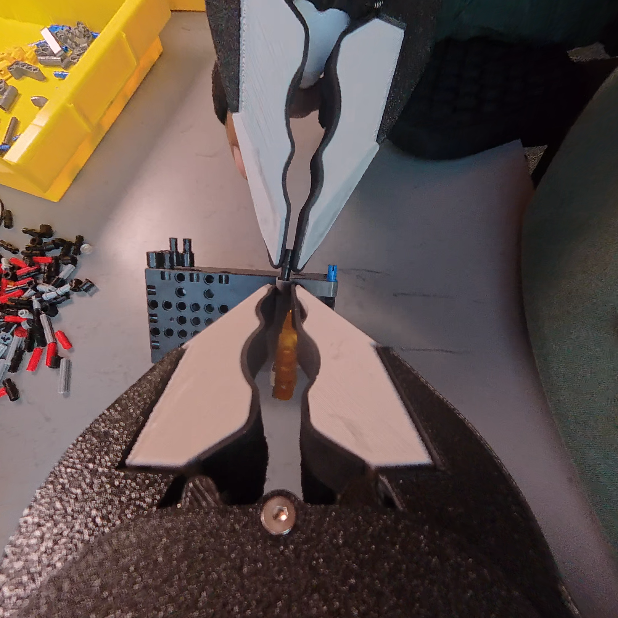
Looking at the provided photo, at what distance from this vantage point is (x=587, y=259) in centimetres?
17.4

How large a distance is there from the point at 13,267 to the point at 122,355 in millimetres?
120

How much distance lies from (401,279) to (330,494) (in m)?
0.143

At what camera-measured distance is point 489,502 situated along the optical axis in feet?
0.195

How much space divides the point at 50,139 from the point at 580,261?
342mm

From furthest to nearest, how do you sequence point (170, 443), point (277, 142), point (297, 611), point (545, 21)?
point (545, 21) → point (277, 142) → point (170, 443) → point (297, 611)

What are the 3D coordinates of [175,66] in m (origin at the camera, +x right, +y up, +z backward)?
(-0.130, 0.232, -0.295)

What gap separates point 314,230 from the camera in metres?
0.143

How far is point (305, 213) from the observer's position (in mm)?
138

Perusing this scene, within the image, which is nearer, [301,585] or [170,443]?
[301,585]

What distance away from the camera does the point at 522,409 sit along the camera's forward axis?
18.8cm

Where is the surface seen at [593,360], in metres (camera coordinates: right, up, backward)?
(0.141, -0.026, -0.163)

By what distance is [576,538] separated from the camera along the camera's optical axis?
0.544 feet

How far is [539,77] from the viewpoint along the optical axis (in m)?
0.249

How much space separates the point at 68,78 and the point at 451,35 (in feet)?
0.944

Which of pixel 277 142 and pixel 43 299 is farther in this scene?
pixel 43 299

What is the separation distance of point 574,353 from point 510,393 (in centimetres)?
3.9

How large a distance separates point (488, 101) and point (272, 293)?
0.771 ft

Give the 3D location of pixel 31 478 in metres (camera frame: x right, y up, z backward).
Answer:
(-0.174, -0.106, -0.175)

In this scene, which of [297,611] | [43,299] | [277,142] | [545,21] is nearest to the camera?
[297,611]

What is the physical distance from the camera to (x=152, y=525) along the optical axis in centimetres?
4.7

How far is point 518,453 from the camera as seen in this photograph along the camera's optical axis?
180 mm
